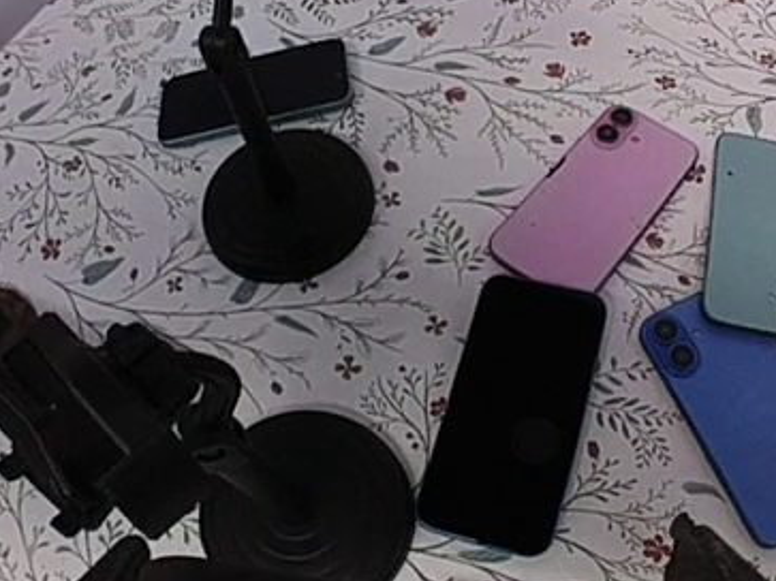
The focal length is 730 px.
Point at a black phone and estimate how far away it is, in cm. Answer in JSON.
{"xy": [499, 466], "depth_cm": 34.7}
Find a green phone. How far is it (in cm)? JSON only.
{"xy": [764, 199], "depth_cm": 41.5}
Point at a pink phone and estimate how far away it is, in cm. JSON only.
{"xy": [588, 210], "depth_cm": 43.1}
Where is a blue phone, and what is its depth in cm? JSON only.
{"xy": [774, 449], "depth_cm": 33.3}
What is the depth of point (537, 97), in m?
0.497
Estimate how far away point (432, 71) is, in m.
0.523
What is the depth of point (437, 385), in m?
0.386
